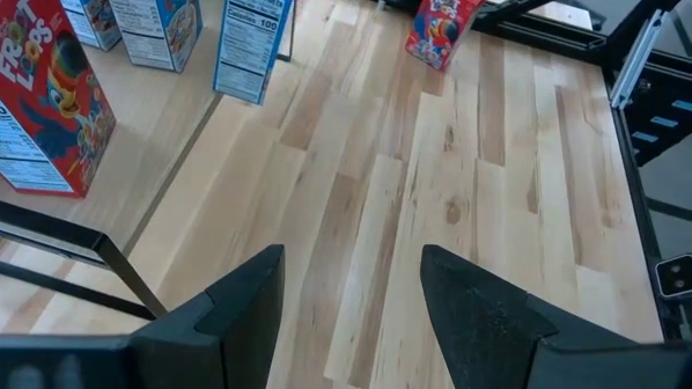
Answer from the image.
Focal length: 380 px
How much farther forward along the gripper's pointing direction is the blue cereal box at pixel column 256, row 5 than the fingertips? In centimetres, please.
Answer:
about 17.7 cm
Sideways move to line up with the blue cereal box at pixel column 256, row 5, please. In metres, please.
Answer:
left by 0.055 m
